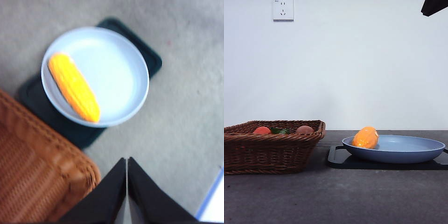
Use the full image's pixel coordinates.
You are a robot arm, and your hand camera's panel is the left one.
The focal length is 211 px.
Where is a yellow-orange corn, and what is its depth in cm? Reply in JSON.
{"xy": [74, 86], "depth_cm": 37.8}
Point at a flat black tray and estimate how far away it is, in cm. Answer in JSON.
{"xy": [35, 96], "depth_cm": 39.2}
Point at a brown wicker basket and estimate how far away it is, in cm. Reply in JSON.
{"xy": [25, 154], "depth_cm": 35.1}
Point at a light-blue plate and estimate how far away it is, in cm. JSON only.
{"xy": [114, 60], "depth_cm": 45.6}
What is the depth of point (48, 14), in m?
0.462
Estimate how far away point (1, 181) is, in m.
0.331
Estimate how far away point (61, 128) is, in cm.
38.3
